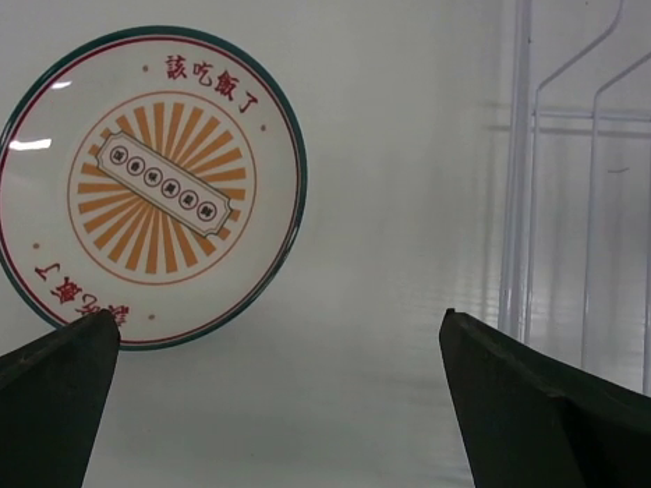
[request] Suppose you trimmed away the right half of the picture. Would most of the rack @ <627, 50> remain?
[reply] No
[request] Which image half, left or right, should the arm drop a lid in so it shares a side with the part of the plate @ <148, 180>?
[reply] Left
